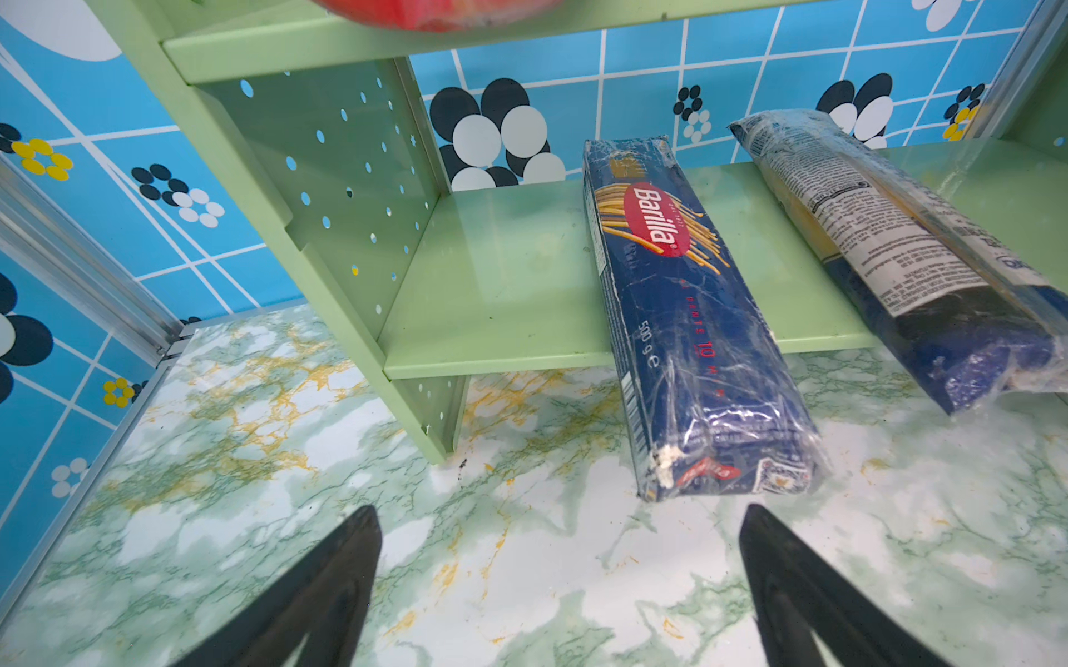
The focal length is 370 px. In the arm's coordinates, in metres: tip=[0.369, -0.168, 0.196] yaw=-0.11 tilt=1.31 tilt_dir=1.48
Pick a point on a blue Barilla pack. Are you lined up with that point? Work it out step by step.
Blue Barilla pack: at (725, 434)
Spot straight below the gripper: (580, 655)
Gap right in the image ≈ 0.060 m
Gap up in the image ≈ 0.034 m
Image right, in the arm's axes = (cos(yaw), sin(yaw)) = (cos(-0.11), sin(-0.11)) = (0.994, -0.110)
Image up, in the arm's axes = (-sin(yaw), cos(yaw)) = (0.110, 0.994)
Move = gap right * image right + gap up * image up = 0.060 * (0.994, -0.110) + 0.034 * (0.110, 0.994) = (0.063, 0.027) m
Target = tip + move = (0.369, -0.168) + (0.063, 0.027) = (0.432, -0.141) m
Distance to move = sqrt(0.063^2 + 0.027^2) = 0.069 m
Lined up (within 0.02 m)? 0.069 >= 0.02, so no
